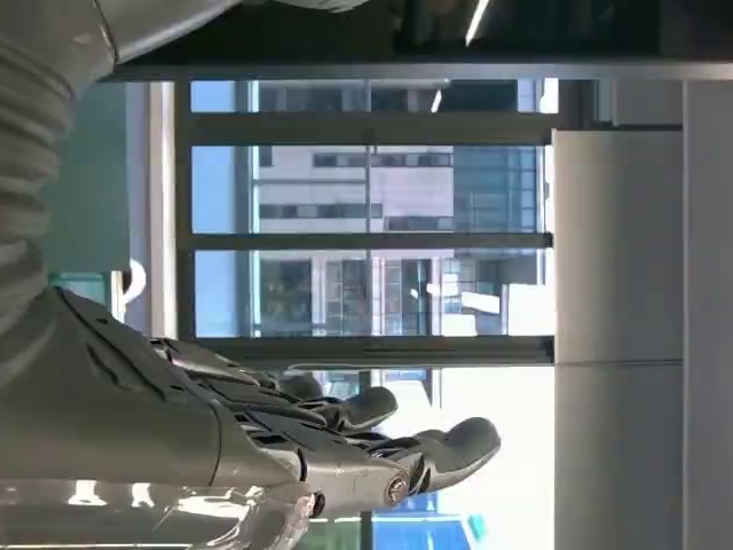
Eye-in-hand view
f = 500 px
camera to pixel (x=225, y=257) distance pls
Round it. 118 in
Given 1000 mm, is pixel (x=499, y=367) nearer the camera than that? nope
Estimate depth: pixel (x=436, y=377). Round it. 117 in
